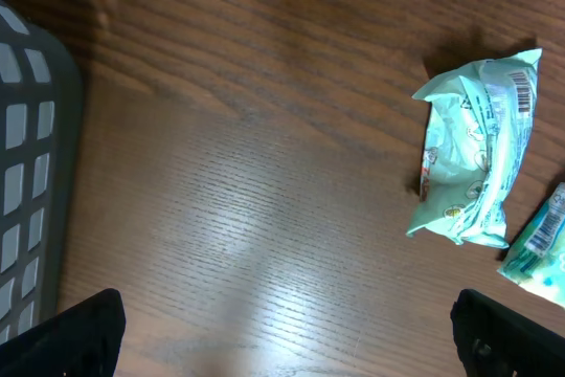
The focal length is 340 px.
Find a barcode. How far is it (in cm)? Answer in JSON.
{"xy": [519, 78], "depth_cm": 19.0}
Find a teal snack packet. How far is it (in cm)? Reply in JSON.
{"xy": [482, 95], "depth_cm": 18.2}
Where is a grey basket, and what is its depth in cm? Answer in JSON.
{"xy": [15, 83], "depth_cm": 15.9}
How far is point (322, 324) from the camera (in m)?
0.279
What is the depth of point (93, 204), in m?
0.261
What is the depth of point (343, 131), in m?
0.232
